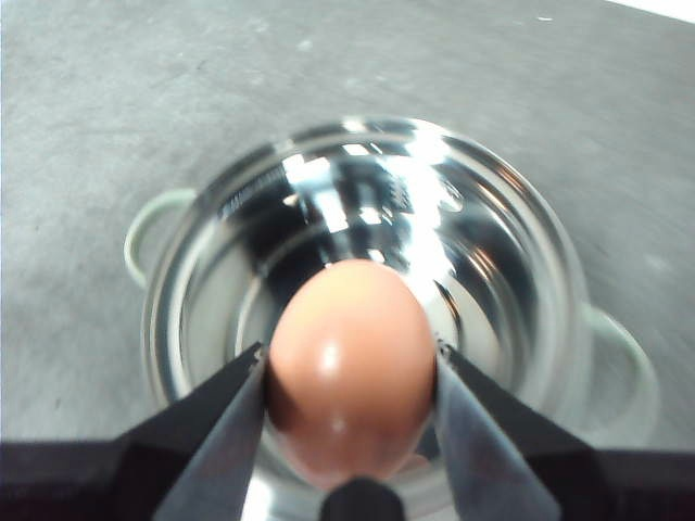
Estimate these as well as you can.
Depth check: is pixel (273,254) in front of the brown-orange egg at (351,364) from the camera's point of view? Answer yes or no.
no

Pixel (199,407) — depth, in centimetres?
9 centimetres

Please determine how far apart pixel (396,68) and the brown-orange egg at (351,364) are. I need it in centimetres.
47 centimetres

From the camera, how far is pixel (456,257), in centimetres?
34 centimetres

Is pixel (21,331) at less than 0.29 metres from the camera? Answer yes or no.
no

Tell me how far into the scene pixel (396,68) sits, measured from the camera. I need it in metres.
0.51 metres

